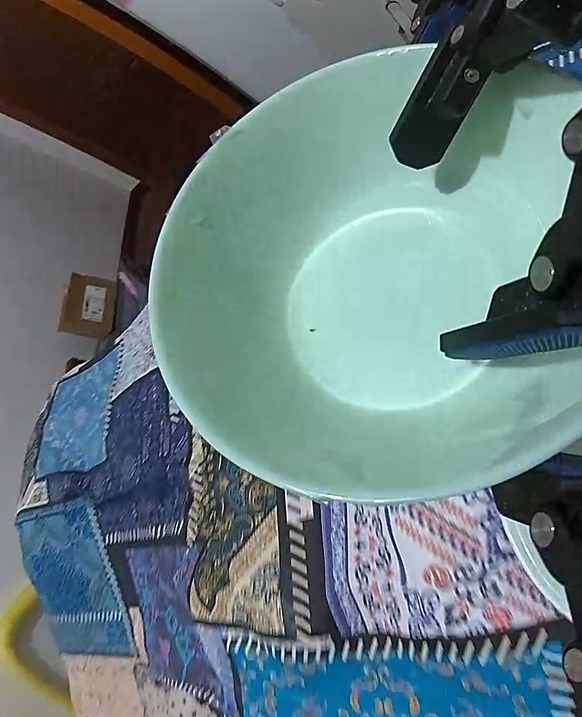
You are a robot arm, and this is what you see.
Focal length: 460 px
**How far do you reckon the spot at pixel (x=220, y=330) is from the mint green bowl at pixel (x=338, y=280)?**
45 millimetres

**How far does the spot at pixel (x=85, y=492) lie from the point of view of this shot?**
597 millimetres

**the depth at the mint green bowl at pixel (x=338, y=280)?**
157 millimetres

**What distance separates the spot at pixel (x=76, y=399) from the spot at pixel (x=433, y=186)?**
697 millimetres

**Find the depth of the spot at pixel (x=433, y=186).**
148 millimetres

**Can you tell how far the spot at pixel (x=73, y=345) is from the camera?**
1681 millimetres

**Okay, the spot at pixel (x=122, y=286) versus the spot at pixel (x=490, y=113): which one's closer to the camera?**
the spot at pixel (x=490, y=113)

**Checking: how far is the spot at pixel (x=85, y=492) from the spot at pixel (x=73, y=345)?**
1253 millimetres

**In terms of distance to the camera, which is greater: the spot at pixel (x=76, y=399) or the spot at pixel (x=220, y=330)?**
the spot at pixel (x=76, y=399)

